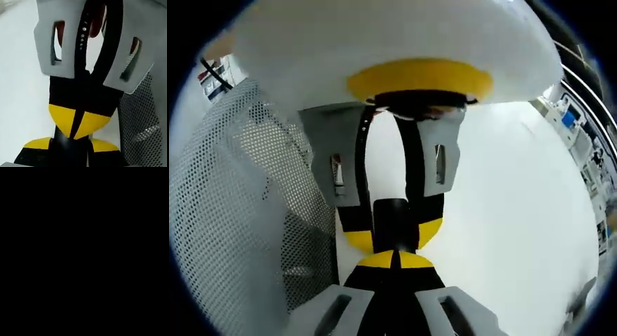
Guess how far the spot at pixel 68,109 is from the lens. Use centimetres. 7.7 cm
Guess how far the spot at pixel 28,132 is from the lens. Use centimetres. 12.4 cm
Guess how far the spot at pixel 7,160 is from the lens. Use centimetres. 9.7 cm
